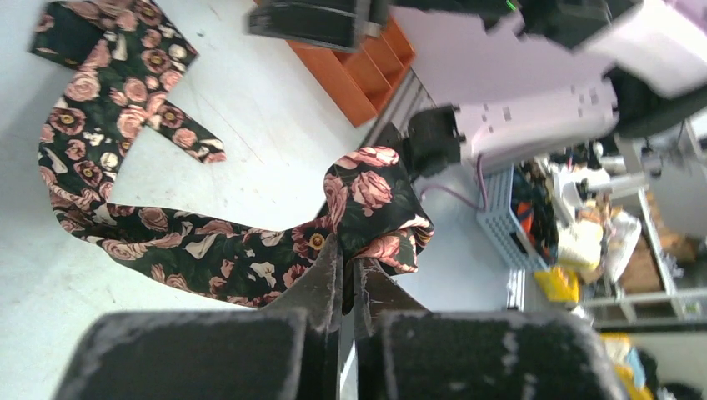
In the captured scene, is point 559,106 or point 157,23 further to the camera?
point 559,106

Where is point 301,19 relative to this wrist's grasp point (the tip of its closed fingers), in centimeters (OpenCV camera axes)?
(-3.5, -14.3, 9.7)

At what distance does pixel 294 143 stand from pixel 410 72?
0.429 metres

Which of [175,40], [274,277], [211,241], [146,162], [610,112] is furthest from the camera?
[610,112]

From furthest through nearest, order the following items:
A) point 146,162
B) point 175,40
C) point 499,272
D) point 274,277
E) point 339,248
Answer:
point 499,272
point 175,40
point 146,162
point 274,277
point 339,248

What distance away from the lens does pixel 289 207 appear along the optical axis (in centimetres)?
44.4

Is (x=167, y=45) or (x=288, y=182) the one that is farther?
(x=288, y=182)

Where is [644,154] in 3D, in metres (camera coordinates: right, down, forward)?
(0.687, -0.110, 0.845)

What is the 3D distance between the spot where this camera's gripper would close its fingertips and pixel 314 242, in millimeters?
19

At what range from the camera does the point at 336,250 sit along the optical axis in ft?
0.403

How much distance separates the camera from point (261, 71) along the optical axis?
474 millimetres

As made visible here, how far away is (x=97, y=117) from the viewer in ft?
0.977

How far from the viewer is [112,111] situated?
1.012 feet

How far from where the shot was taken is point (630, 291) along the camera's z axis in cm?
377.1

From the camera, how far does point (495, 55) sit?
719 mm

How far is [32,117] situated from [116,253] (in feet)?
0.533

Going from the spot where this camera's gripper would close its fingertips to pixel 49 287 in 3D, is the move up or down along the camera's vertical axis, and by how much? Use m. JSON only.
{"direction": "down", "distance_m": 0.046}

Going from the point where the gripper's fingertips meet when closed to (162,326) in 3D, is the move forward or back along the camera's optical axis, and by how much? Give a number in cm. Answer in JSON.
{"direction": "back", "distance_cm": 11.6}

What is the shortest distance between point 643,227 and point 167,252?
496.2 cm

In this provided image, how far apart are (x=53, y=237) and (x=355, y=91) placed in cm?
40.9

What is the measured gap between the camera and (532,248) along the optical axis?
2.597 ft

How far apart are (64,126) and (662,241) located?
4781 mm

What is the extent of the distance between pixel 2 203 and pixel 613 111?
610mm

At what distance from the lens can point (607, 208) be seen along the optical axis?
443.4 centimetres

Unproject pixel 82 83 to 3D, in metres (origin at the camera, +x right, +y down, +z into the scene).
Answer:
(-0.226, -0.097, 0.292)

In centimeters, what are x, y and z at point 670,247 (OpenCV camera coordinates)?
(316.0, 46.4, 356.1)

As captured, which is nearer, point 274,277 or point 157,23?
point 274,277
